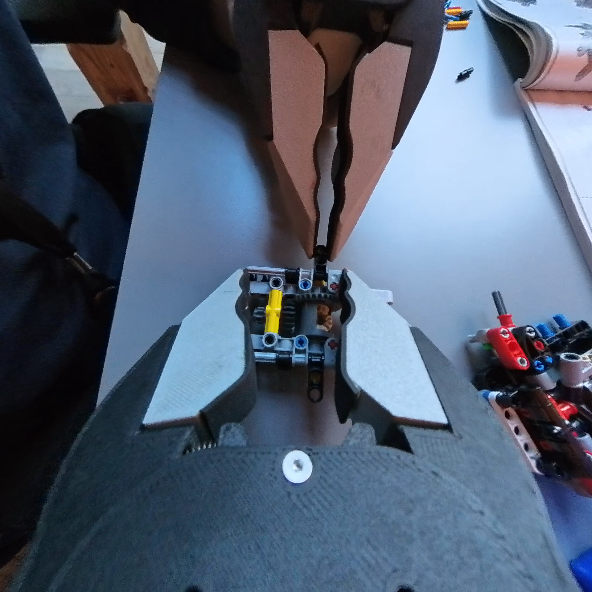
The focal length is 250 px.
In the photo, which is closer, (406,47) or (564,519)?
(406,47)

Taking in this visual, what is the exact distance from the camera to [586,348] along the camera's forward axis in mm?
151

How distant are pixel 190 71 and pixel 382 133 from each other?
0.204 m

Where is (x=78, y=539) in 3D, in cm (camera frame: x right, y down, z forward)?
(-3.8, 4.2, 4.3)

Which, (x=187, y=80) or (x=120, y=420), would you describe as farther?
(x=187, y=80)

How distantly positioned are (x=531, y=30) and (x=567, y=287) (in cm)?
24.1

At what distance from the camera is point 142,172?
0.184 meters

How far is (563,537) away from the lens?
0.425 ft

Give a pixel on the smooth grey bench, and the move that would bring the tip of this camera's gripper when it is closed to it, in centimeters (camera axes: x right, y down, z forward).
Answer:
(448, 208), offset (11.8, -5.4, 3.8)

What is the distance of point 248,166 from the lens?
19.2cm

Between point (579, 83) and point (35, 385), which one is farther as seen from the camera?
point (579, 83)

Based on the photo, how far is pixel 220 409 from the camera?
2.58 inches

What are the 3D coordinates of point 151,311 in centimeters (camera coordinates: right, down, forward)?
(-8.9, 1.0, 15.3)

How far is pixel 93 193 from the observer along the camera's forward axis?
22.1 cm

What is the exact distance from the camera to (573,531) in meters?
0.131

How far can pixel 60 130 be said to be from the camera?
188 millimetres

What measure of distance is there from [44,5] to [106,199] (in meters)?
0.186

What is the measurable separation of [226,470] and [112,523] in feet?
0.064
